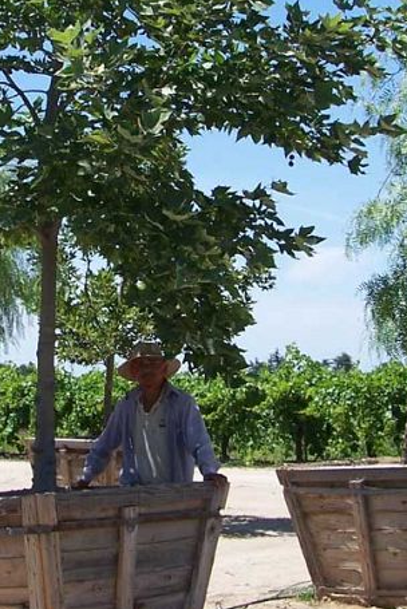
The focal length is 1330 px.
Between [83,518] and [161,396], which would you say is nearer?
[83,518]

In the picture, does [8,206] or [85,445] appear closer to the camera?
[8,206]

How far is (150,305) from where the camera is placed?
7.64 metres

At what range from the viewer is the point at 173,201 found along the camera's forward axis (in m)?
7.39

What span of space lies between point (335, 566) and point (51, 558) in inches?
149

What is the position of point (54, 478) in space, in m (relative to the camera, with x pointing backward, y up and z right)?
(-8.28, -1.07, -0.92)

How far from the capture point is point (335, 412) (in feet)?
91.0

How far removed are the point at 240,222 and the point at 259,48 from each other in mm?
1009

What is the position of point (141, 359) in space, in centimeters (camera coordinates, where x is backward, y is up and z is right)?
(-843, -34, -39)

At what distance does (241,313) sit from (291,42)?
1624 mm

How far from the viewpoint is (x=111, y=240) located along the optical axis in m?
7.76

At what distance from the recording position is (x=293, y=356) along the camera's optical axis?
3003cm

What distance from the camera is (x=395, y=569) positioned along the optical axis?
987 cm

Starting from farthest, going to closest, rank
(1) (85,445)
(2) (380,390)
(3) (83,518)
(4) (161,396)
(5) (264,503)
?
1. (2) (380,390)
2. (5) (264,503)
3. (1) (85,445)
4. (4) (161,396)
5. (3) (83,518)

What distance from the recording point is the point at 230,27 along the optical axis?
7.56 meters

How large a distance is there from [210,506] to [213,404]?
21.4m

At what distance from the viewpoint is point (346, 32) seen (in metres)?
7.47

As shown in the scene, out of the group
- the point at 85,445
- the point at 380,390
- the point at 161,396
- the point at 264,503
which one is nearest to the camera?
the point at 161,396

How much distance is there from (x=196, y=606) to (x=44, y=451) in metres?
1.35

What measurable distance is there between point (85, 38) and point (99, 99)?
42 centimetres

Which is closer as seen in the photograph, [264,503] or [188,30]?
[188,30]

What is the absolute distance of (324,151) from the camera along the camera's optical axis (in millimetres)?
7950

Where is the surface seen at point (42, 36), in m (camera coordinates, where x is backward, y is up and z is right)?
(-7.71, 1.57, -0.94)
